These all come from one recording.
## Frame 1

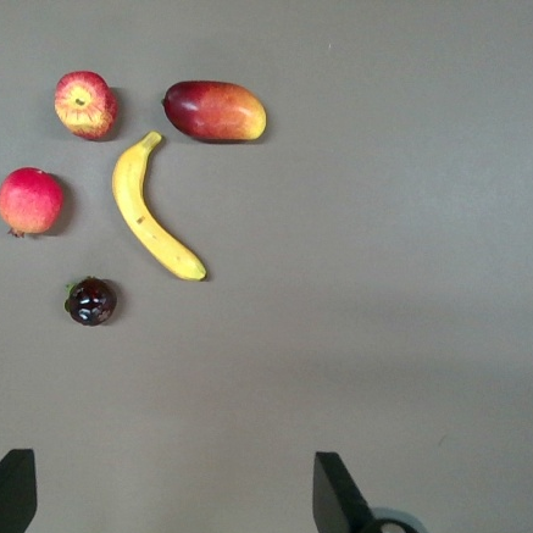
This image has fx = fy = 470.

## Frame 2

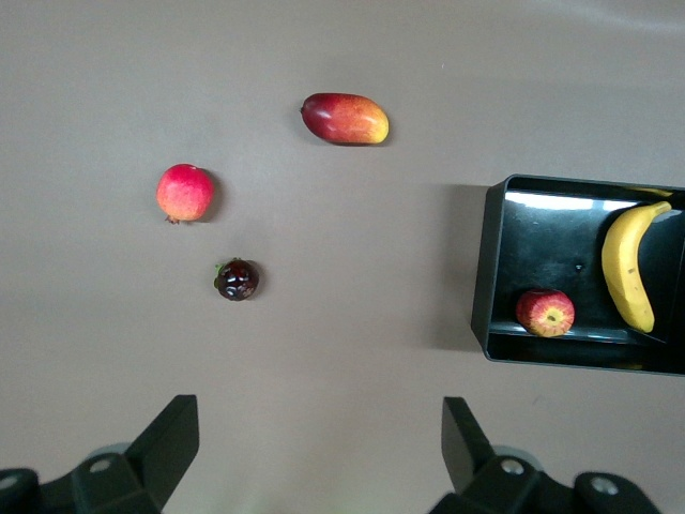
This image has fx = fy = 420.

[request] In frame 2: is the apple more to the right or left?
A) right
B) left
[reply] A
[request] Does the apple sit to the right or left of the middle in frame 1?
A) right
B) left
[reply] B
